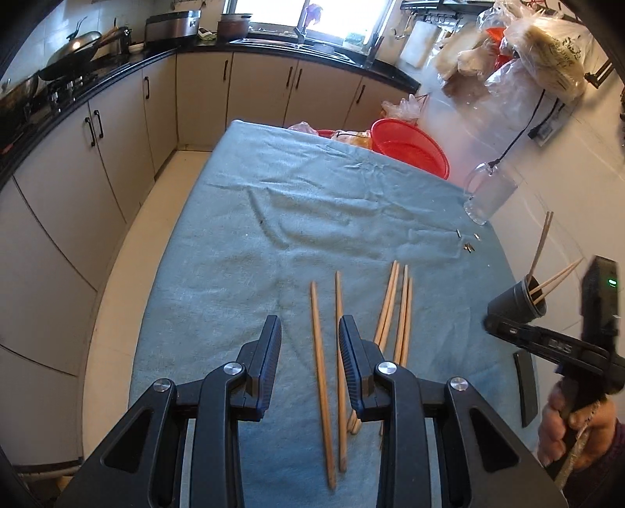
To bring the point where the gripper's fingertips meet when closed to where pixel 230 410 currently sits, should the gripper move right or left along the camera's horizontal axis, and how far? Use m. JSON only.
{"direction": "left", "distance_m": 0.025}

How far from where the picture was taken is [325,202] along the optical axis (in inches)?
14.62

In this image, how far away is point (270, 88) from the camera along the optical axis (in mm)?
1105

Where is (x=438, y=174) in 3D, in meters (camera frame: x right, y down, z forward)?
(0.503, -0.340, 0.803)

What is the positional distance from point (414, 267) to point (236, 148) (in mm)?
371

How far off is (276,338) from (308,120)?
1.498 m

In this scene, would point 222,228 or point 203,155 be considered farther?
point 203,155

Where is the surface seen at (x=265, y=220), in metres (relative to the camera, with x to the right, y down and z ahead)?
(-0.061, -0.055, 0.319)

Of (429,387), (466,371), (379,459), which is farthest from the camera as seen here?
(466,371)

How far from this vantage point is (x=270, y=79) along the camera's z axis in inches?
41.57

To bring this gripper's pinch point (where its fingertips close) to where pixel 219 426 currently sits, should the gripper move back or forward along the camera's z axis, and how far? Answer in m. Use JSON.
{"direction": "back", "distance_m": 0.078}

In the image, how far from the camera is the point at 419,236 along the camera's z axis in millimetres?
393

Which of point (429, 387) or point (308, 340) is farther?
point (308, 340)

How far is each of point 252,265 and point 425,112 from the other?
1.284 m

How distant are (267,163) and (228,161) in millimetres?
68

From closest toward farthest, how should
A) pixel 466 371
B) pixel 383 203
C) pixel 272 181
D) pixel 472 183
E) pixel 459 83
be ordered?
pixel 466 371, pixel 272 181, pixel 383 203, pixel 472 183, pixel 459 83

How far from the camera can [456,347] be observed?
0.290 meters

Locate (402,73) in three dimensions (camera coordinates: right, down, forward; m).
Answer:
(0.639, -1.303, 1.197)

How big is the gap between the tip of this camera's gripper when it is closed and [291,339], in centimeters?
12.4

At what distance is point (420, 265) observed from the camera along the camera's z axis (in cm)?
35.5

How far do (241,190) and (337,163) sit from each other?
21.1cm

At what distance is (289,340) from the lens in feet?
0.792

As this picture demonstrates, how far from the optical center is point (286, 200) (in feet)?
1.149

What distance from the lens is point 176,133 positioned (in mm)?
1285

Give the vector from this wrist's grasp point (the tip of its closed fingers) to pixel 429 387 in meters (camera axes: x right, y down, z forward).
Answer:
(0.044, 0.012, -0.060)

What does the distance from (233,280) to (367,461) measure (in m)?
0.254
